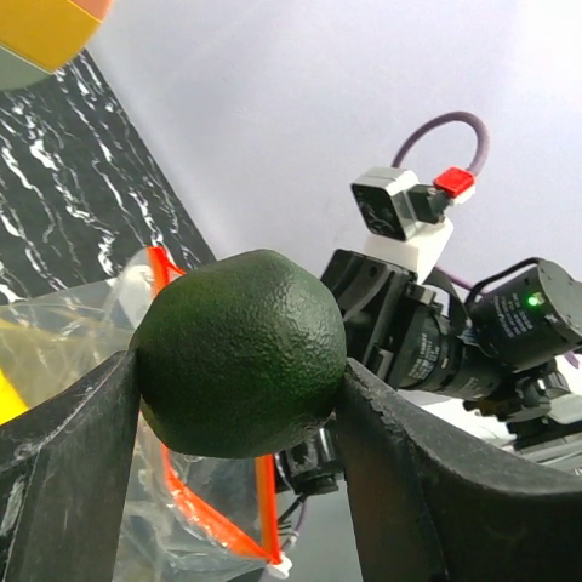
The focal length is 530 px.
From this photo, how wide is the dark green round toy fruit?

2.1 inches

